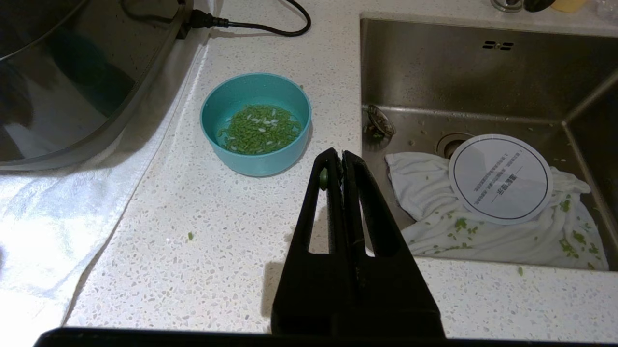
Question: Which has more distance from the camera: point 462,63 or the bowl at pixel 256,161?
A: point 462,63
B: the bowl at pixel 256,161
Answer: A

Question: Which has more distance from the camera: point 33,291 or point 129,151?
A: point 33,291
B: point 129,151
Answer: B

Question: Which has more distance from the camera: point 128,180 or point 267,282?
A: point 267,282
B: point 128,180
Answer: B

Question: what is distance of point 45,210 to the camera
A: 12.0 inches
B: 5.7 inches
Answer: A

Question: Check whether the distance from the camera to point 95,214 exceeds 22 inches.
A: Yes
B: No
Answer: B

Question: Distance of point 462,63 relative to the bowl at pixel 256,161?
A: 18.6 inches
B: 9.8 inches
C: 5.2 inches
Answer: A

